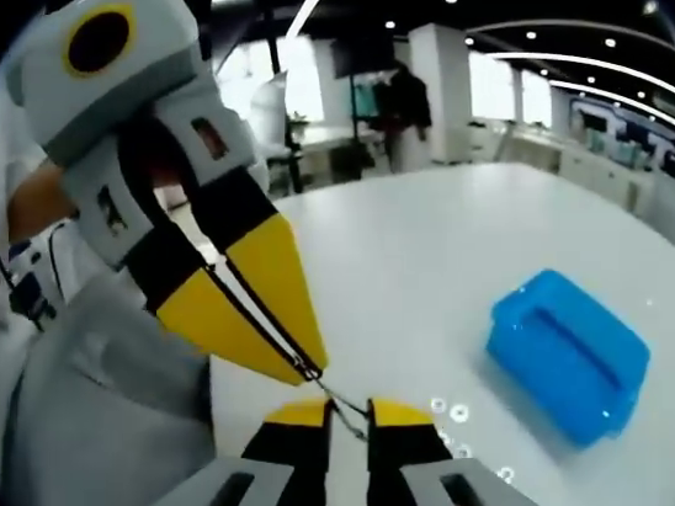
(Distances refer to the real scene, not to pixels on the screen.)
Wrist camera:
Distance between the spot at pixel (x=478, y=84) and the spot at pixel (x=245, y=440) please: Roughly 5293 millimetres.
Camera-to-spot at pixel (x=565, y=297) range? Roughly 203 millimetres.
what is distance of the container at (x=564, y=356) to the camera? Roughly 178 millimetres.
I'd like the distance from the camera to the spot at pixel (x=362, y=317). Roughly 285 millimetres.
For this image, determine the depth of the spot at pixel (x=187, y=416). Roughly 182 millimetres.
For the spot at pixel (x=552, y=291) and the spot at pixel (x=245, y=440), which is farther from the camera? The spot at pixel (x=552, y=291).
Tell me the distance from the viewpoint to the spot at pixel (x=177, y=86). Roughly 75 millimetres.
